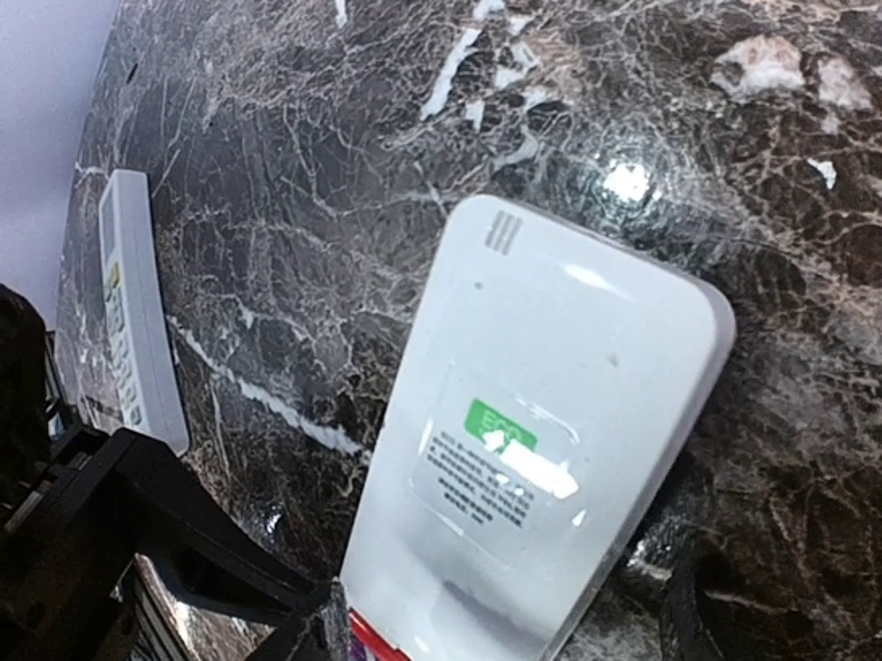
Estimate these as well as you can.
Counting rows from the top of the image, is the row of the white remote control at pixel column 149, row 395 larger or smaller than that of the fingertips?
The row number is smaller for the white remote control at pixel column 149, row 395.
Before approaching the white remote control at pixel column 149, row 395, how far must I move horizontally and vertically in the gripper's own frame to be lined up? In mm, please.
Move the gripper 151 millimetres to the left and 26 millimetres down.
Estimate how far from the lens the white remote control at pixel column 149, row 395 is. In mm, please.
202 millimetres.
